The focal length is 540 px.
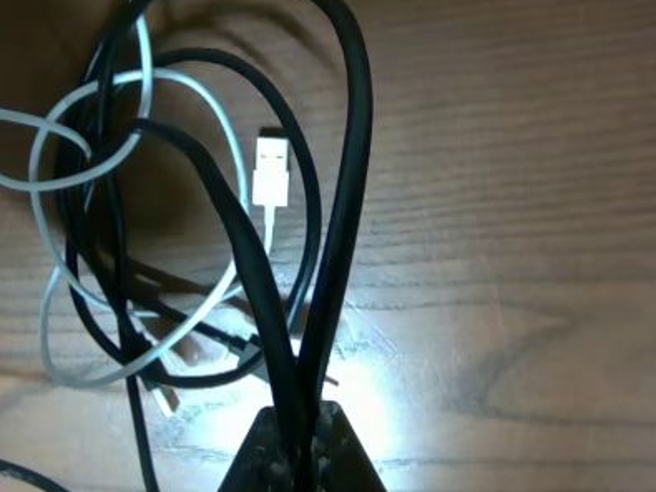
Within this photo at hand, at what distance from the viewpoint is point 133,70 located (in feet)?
0.64

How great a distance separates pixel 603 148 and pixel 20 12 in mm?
220

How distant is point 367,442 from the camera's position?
9.68 inches

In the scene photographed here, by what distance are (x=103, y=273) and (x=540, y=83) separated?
18.1cm

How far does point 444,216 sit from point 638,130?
7.6 centimetres

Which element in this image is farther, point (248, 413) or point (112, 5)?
point (248, 413)

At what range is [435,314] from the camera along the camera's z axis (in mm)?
227

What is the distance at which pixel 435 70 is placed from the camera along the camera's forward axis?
0.653 ft

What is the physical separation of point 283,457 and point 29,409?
0.22 m

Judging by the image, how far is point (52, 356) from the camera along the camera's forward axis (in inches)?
9.05

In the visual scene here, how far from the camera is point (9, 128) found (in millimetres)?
201

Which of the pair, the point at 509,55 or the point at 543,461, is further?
the point at 543,461

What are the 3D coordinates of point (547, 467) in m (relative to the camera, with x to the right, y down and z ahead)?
(0.100, 0.102, 0.251)

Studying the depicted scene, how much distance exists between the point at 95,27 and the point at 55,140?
0.04m

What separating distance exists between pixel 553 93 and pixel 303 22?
94 mm

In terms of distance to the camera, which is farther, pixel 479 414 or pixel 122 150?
pixel 479 414

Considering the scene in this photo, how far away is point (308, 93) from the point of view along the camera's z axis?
20.0cm

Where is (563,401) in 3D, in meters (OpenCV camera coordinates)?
(0.102, 0.068, 0.240)

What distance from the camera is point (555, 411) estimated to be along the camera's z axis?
0.24 metres

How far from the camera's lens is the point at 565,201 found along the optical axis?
0.21 meters

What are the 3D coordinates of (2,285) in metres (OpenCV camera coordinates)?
(-0.140, 0.017, 0.219)
